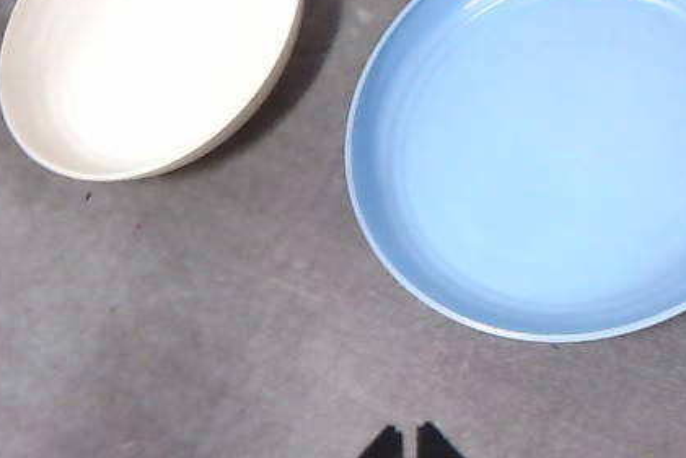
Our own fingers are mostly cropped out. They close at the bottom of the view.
gripper pushed 50 cm where it points... still short of the blue plate at pixel 584,129? True or false? False
To reach the white plate at pixel 152,26, how far do I go left or right, up or down, forward or back? I need it in cm. Left by 15.2 cm / up by 5.0 cm / forward by 36.4 cm
can u tell if the blue plate at pixel 584,129 is left or right of gripper Right
Gripper frame: the blue plate at pixel 584,129's up/down offset from the tool axis? I need it in cm. Up by 1.1 cm
